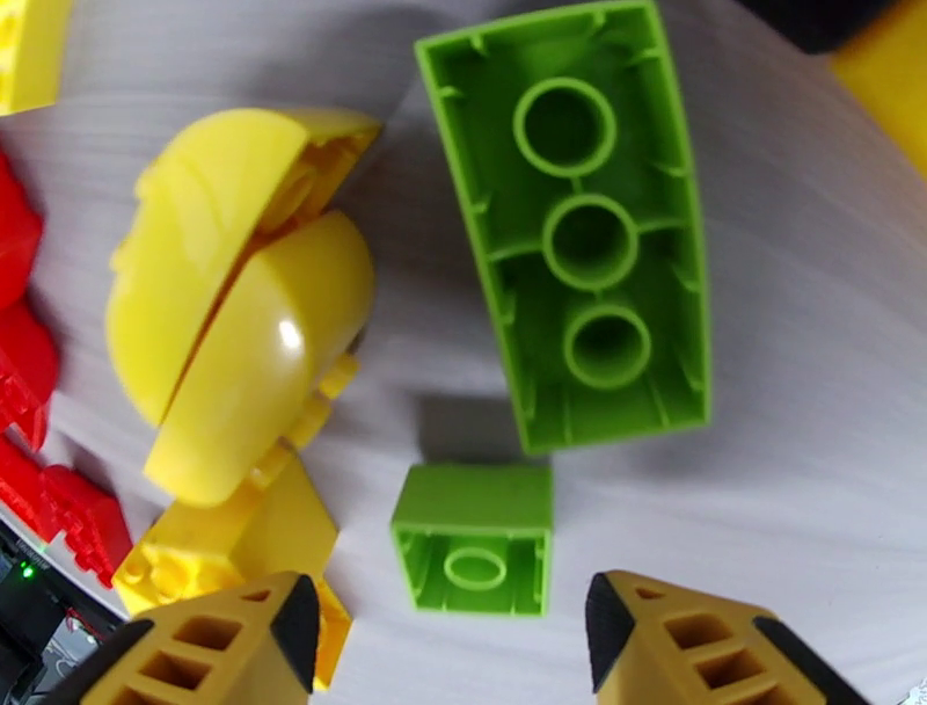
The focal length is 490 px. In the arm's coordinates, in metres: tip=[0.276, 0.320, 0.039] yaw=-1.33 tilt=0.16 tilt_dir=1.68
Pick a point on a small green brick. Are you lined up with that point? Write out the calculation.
Small green brick: pixel (473, 538)
Going straight down, the gripper lands at: (477, 576)
Error right in the picture ≈ -0.001 m
Error up in the picture ≈ 0.008 m
Picture right, in the arm's axes = (cos(yaw), sin(yaw)) = (cos(-1.33), sin(-1.33)) = (0.238, -0.971)
Picture up, in the arm's axes = (-sin(yaw), cos(yaw)) = (0.971, 0.238)
Move = error right · picture right + error up · picture up = -0.001 · (0.238, -0.971) + 0.008 · (0.971, 0.238) = (0.008, 0.003) m
Target = tip + move = (0.276, 0.320) + (0.008, 0.003) = (0.284, 0.323) m
Length of the move = √(0.008² + 0.003²) = 0.009 m
Lined up (within 0.02 m)? 0.009 < 0.02, so yes
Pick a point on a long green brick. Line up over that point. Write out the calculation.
Long green brick: pixel (578, 232)
Going straight down, the gripper lands at: (477, 576)
Error right in the picture ≈ 0.015 m
Error up in the picture ≈ 0.068 m
Picture right, in the arm's axes = (cos(yaw), sin(yaw)) = (cos(-1.33), sin(-1.33)) = (0.238, -0.971)
Picture up, in the arm's axes = (-sin(yaw), cos(yaw)) = (0.971, 0.238)
Move = error right · picture right + error up · picture up = 0.015 · (0.238, -0.971) + 0.068 · (0.971, 0.238) = (0.070, 0.002) m
Target = tip + move = (0.276, 0.320) + (0.070, 0.002) = (0.346, 0.322) m
Length of the move = √(0.070² + 0.002²) = 0.070 m
Lined up to begin with (within 0.02 m)? 0.070 ≥ 0.02, so no
